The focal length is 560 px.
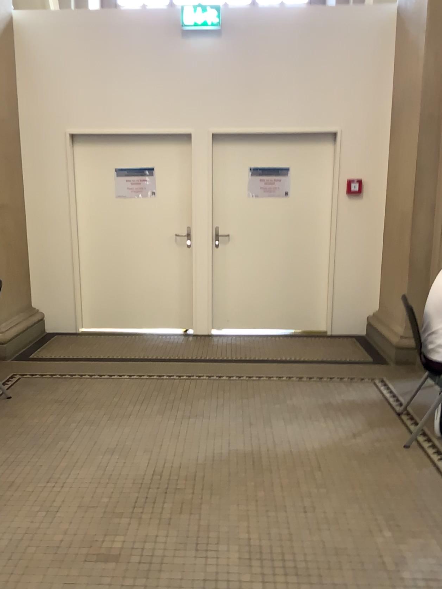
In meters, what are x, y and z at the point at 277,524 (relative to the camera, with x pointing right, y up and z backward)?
(0.25, -1.00, -2.43)

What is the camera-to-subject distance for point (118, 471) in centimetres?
288

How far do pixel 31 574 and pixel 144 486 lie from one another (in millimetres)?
736

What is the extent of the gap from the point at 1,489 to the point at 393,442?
2.13 metres

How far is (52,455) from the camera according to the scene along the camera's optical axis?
3.05 metres

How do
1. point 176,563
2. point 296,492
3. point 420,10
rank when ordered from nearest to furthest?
point 176,563
point 296,492
point 420,10

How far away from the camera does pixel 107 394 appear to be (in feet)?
13.2

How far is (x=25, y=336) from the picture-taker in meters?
4.94

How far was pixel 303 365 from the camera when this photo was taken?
4.68 m

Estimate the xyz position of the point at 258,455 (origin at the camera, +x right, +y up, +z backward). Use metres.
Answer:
(0.21, -0.89, -3.07)

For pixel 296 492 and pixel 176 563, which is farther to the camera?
pixel 296 492

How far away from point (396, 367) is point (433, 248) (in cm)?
101

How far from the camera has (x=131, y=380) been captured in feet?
14.2

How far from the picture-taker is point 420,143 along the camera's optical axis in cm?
458

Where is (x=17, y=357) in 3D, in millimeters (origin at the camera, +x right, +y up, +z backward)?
(-1775, -550, -4859)

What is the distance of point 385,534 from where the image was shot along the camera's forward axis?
2.36m

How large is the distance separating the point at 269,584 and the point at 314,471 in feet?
3.00

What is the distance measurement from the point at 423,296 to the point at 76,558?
11.7 feet

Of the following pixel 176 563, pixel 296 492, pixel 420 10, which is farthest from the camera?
pixel 420 10

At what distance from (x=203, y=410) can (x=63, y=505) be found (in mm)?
1350

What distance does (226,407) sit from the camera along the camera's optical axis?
12.4 ft

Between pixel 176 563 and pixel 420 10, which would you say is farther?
pixel 420 10
